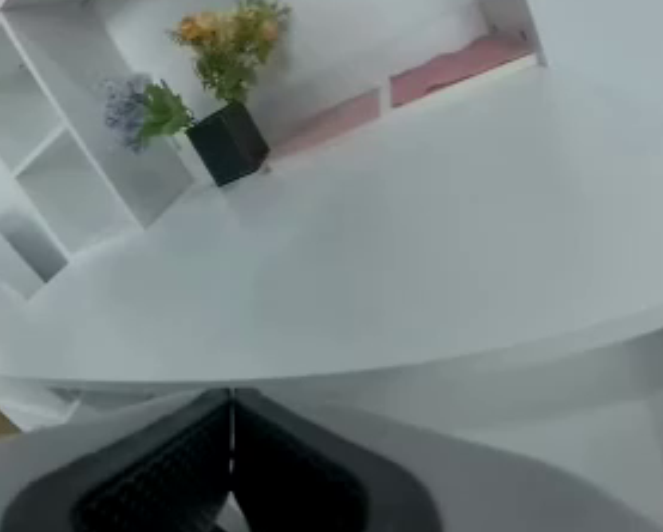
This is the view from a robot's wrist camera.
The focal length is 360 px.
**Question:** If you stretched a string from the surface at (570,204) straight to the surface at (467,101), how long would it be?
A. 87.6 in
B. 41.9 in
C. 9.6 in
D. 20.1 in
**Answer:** C

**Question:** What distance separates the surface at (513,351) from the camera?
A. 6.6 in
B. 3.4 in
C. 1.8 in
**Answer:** A

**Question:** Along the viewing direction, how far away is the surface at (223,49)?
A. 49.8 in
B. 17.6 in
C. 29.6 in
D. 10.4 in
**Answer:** B

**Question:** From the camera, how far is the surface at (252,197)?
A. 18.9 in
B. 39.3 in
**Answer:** A

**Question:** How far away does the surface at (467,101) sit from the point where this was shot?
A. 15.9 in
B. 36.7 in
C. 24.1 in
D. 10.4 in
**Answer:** A

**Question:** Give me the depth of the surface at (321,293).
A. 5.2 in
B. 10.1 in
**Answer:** B

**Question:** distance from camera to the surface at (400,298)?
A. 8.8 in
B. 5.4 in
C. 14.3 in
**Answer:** A

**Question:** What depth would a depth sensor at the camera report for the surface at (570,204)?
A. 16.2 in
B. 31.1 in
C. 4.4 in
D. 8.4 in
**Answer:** D

